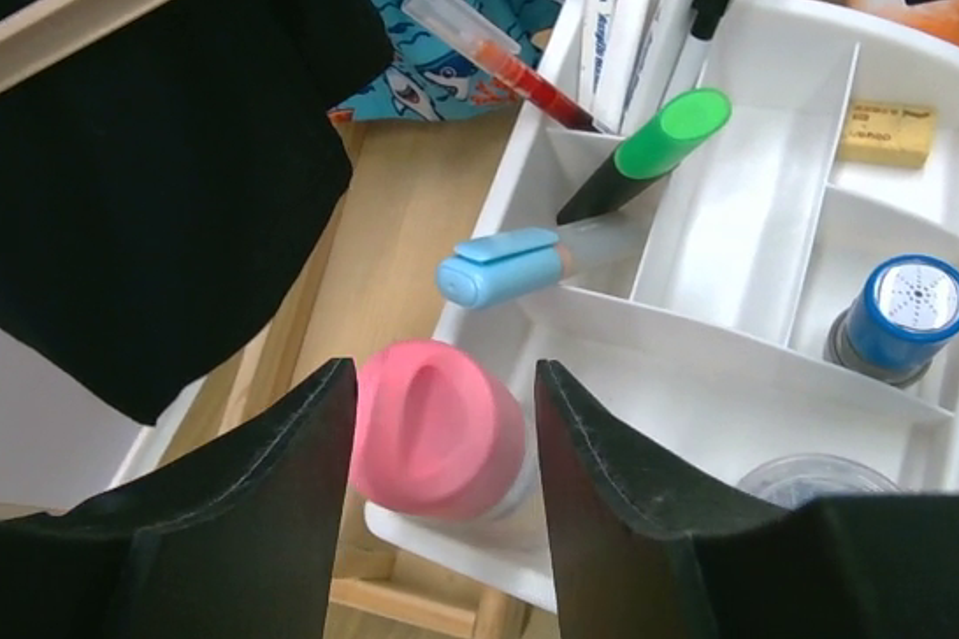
**Question:** How far should the hand move laterally to line up with the white organiser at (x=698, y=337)?
A. left 3.3 inches
B. right 3.3 inches
**Answer:** B. right 3.3 inches

**Question:** Advance the TCP 2.8 inches along its approach direction: would it remain short of the white organiser?
A. Yes
B. No
**Answer:** B. No

